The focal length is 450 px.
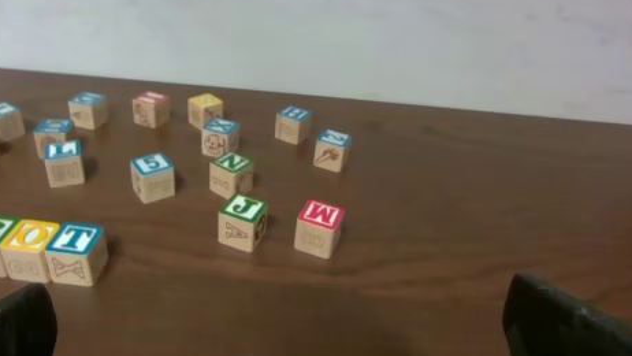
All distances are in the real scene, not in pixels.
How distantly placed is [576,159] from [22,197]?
23.34 inches

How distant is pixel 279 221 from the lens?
385mm

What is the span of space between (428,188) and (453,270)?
0.374 ft

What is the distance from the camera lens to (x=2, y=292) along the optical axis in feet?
0.927

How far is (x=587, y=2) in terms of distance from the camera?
578mm

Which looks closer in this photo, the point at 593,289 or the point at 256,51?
the point at 593,289

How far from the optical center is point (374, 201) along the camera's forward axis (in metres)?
0.427

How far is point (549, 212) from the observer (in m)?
0.448

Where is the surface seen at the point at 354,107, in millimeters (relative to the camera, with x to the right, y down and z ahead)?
(51, -95, 605)

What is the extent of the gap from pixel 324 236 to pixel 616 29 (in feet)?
1.677

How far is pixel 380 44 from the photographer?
1.942 feet

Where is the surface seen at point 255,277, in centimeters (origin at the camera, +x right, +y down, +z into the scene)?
(-4.5, 7.3, 32.7)

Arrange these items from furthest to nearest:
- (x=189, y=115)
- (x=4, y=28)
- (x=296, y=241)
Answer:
(x=4, y=28), (x=189, y=115), (x=296, y=241)

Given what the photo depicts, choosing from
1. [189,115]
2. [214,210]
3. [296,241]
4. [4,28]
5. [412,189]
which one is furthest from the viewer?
[4,28]

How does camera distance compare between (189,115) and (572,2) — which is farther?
(572,2)

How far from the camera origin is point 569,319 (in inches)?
3.17

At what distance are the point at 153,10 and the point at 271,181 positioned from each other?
0.303m

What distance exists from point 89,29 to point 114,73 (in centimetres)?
6.5

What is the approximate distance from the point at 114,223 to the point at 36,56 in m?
0.380

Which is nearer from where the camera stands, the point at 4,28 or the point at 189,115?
the point at 189,115

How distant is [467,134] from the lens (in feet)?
1.883

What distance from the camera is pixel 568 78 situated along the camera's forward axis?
629 mm

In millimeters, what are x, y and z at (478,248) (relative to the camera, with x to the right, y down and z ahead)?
(134, 59, 389)
